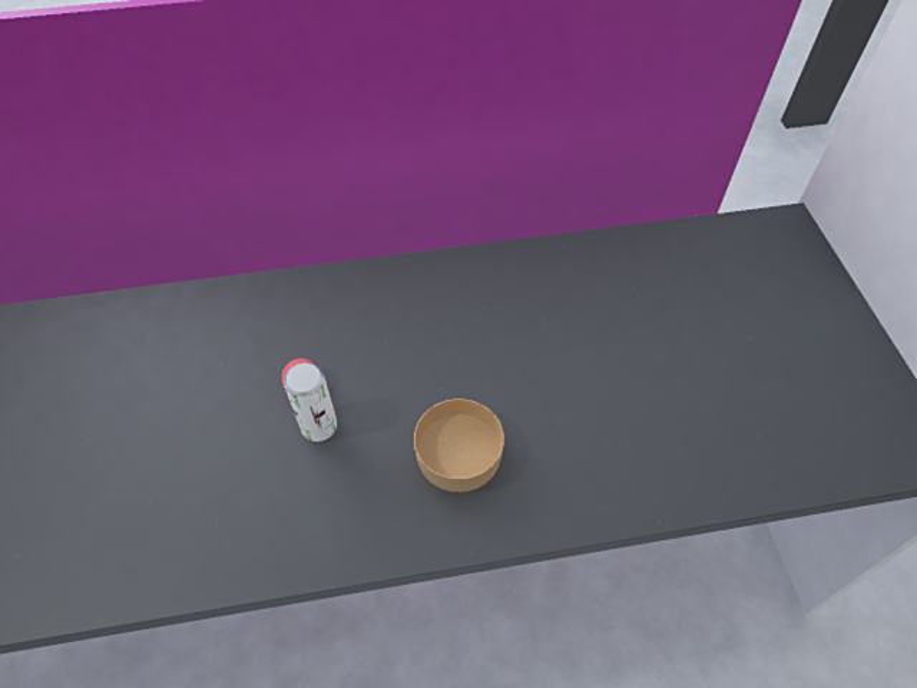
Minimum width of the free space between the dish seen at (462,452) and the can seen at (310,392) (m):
0.122 meters
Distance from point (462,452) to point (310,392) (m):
0.236 meters
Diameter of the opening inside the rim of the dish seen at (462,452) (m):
0.123 meters
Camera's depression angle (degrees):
54°
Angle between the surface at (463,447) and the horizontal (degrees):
0°
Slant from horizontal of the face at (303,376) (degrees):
0°
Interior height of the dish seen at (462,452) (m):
0.039 meters
